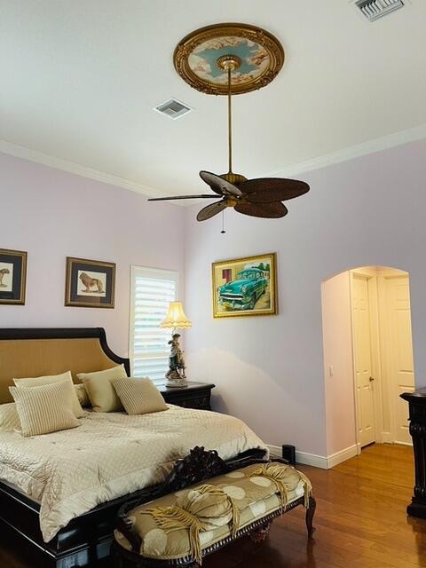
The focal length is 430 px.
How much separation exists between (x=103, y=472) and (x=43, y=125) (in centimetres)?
317

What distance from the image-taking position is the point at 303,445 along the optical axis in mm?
4918

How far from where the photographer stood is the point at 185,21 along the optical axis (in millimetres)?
2725

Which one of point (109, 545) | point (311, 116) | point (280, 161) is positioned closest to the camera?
point (109, 545)

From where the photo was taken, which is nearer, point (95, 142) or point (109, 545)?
point (109, 545)

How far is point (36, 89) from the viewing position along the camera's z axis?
137 inches

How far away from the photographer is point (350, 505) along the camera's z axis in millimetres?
3783

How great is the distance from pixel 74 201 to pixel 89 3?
2741 mm

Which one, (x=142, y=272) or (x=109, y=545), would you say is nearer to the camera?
(x=109, y=545)

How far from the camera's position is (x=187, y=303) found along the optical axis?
634 centimetres

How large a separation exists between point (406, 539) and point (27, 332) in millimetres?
3838

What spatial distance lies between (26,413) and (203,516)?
176 cm

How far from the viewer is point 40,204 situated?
4746 mm

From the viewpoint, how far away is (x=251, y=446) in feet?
12.3

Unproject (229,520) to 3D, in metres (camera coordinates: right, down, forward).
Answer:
(0.10, 1.40, 2.54)

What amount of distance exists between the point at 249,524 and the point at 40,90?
11.7 ft

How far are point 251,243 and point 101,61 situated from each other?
118 inches

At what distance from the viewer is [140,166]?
5.11 metres

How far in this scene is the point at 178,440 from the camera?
3.28m

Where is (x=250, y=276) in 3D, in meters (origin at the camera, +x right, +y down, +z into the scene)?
(0.48, -0.10, 5.53)

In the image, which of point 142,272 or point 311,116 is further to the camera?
point 142,272

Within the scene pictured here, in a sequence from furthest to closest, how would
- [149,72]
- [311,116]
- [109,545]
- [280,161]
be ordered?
[280,161] > [311,116] > [149,72] > [109,545]

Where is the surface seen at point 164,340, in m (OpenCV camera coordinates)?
(-0.67, 0.78, 5.99)
